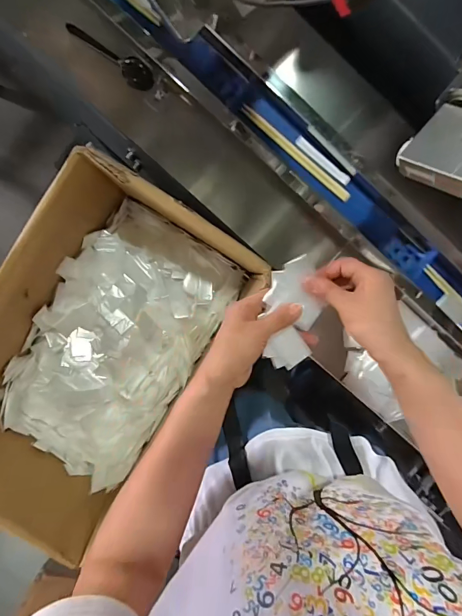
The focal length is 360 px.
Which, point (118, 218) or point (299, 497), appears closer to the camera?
point (299, 497)

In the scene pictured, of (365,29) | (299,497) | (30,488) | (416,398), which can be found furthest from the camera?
(30,488)

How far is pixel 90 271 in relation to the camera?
642mm

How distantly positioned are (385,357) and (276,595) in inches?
8.89

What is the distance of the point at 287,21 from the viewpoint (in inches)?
20.38

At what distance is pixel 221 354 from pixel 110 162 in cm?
28.2

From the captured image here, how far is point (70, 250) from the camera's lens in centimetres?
60.1

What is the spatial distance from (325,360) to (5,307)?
55.0cm

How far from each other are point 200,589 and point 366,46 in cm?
64.3

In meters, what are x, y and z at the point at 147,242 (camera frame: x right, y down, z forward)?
(-0.151, -0.120, 0.658)

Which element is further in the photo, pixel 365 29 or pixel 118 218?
pixel 118 218

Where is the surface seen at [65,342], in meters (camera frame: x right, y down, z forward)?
(-0.311, 0.065, 0.681)

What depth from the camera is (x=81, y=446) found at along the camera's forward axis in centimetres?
67.7

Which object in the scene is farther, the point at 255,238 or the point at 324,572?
the point at 255,238

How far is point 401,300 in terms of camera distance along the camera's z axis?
538 mm

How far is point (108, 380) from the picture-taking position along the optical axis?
68.4 cm

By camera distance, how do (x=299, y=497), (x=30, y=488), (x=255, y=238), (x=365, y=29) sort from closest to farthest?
(x=299, y=497) → (x=365, y=29) → (x=30, y=488) → (x=255, y=238)

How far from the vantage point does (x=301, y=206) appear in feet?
1.680

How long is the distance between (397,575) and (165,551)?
22.3 cm

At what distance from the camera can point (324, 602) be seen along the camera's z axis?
0.195m

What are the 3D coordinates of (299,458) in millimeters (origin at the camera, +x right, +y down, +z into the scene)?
(80, 177, 425)

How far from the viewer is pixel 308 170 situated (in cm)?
51.6

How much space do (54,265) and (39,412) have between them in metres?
0.317
